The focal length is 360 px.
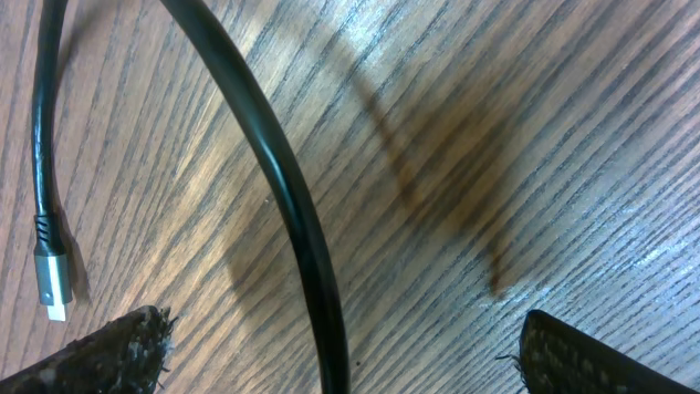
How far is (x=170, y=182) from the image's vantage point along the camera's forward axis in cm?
12.4

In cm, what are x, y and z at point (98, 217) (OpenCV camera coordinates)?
(-9.7, 0.8, 13.6)

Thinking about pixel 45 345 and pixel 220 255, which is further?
pixel 45 345

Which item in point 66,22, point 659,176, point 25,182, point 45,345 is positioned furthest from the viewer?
point 45,345

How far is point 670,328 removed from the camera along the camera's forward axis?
10.4 cm

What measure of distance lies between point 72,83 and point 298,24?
0.08m

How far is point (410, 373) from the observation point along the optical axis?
0.419ft

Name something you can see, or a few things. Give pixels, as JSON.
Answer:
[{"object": "cable", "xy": [291, 208]}]

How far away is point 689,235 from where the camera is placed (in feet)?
0.31

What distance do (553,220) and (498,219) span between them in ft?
0.05

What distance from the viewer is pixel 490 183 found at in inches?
4.01

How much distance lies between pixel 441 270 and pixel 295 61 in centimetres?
7.7

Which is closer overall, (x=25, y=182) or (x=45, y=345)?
(x=25, y=182)

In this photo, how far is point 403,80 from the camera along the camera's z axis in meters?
0.10

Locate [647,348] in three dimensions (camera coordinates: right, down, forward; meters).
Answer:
(0.089, 0.045, 0.107)

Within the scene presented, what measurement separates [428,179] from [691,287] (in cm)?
7.8

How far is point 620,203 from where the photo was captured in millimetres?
96

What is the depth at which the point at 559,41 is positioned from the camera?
0.09m
